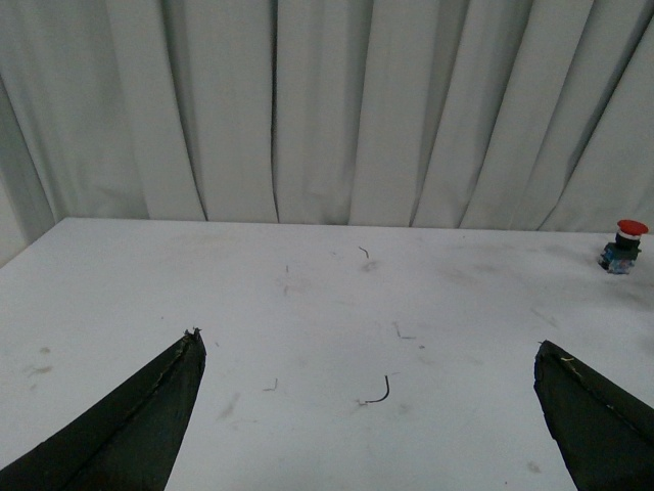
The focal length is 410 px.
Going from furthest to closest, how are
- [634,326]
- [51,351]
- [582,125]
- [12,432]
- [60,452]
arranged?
[582,125], [634,326], [51,351], [12,432], [60,452]

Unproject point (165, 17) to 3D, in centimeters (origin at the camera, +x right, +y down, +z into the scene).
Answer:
(-20.9, -29.9, 51.8)

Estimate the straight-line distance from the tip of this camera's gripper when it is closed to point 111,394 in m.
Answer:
0.06

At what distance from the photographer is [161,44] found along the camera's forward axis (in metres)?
0.52

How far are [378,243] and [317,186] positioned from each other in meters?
0.14

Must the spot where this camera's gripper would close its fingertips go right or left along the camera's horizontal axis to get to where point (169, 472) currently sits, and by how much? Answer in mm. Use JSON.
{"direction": "left", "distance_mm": 43}

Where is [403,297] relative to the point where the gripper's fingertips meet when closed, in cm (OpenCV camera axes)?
(9.1, 4.0, 44.2)

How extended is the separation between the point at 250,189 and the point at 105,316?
28.3 cm

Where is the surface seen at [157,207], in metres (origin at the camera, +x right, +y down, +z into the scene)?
(-0.283, -0.073, 0.677)

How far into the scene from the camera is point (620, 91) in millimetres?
560

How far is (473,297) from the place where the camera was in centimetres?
55.0

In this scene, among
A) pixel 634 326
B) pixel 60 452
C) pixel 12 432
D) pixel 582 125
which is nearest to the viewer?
pixel 60 452

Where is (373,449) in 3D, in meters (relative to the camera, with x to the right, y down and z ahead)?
(0.040, 0.172, 0.353)

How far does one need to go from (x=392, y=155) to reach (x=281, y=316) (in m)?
0.29

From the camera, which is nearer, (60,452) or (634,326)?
(60,452)

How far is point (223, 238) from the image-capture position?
653 millimetres

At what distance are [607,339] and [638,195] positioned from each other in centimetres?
31.5

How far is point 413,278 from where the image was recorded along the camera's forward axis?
579 millimetres

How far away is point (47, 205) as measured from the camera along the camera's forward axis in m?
0.66

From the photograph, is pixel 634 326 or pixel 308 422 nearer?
pixel 308 422

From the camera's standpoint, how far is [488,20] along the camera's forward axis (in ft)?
1.68

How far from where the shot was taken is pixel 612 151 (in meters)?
0.61

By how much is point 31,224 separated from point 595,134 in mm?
869

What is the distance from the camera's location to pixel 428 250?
647 millimetres

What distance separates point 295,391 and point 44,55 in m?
0.54

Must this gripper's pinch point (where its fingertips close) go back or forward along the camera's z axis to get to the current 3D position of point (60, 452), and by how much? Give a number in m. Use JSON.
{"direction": "back", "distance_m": 0.040}

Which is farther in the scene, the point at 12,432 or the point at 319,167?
the point at 319,167
